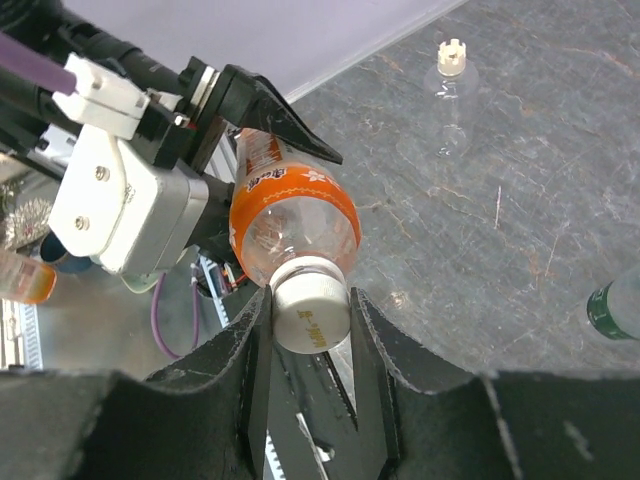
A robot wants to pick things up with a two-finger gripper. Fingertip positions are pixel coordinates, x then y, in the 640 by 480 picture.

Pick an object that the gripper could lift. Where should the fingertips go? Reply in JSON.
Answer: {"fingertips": [[424, 70], [482, 62]]}

